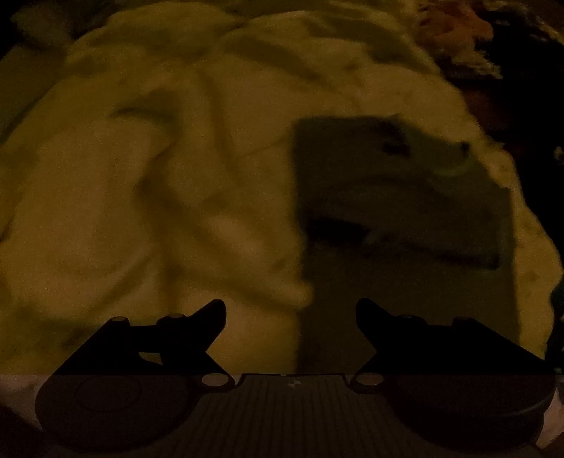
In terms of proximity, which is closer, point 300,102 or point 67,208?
point 67,208

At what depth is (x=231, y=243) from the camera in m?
0.234

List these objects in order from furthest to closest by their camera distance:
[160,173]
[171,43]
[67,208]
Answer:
[171,43], [160,173], [67,208]

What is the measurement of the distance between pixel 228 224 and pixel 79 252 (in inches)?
5.50

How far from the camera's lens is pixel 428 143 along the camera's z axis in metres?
0.299

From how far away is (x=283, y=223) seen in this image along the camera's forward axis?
25.5 cm

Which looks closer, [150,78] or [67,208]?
[67,208]

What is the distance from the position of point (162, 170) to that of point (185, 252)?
0.274 feet

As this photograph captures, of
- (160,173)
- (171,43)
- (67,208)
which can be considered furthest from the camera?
(171,43)

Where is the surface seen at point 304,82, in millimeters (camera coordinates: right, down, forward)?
(23, -207, 300)

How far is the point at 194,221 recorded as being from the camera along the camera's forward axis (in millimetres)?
232

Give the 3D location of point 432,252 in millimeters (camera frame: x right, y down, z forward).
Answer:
(154, 12, 247)

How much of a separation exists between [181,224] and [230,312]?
0.092 metres

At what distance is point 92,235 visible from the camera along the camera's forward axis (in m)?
0.170

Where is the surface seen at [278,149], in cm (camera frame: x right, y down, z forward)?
(-0.9, -9.6, 26.5)

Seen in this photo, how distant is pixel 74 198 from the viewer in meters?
0.170

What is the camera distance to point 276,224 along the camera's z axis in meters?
0.253

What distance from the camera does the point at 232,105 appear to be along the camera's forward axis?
259mm

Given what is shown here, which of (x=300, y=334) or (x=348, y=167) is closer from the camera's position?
(x=300, y=334)

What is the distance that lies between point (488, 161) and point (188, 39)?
0.549 m

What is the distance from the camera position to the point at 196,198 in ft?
0.783

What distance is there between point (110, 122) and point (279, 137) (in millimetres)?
180

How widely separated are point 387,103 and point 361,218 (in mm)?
198
